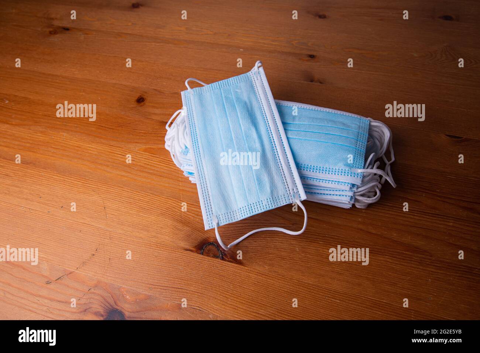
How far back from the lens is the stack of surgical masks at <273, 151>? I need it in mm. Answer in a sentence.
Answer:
The depth of the stack of surgical masks at <273, 151> is 445 mm.
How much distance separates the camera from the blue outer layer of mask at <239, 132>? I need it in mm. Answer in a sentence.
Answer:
The depth of the blue outer layer of mask at <239, 132> is 455 mm.
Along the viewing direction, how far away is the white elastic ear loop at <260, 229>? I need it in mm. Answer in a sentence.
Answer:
The camera's distance to the white elastic ear loop at <260, 229> comes out to 455 mm.
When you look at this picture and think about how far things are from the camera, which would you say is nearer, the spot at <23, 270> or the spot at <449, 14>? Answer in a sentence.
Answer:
When the spot at <23, 270> and the spot at <449, 14> are compared by distance to the camera, the closer is the spot at <23, 270>.
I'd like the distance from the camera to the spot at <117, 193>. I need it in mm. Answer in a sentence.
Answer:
The distance between the lens and the spot at <117, 193> is 491 mm.
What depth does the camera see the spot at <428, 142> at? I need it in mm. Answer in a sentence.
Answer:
From the viewpoint of this photo, the spot at <428, 142> is 502 mm away.
